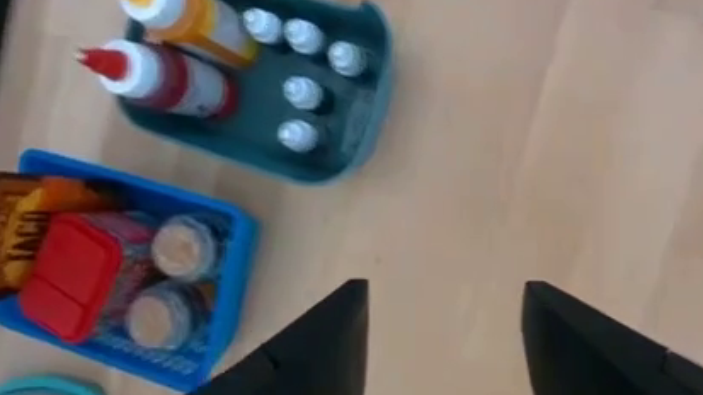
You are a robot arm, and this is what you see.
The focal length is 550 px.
With sorted(objs, key=lambda o: -o.x), would the blue tray @ (227, 305) appear after or before a detection at the image's centre column?
Answer:
after
Turning the photo upside down by spinning it 180 degrees, on which side would the blue tray @ (227, 305) appear, right or left?
Answer:
right
